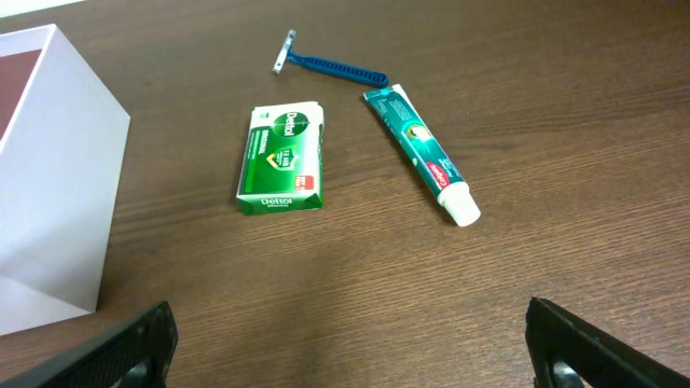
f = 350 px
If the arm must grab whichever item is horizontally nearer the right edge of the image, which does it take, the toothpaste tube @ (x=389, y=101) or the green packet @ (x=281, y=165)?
the toothpaste tube
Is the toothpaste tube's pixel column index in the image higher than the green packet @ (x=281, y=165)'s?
yes
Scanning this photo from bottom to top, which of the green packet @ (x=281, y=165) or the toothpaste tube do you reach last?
the toothpaste tube
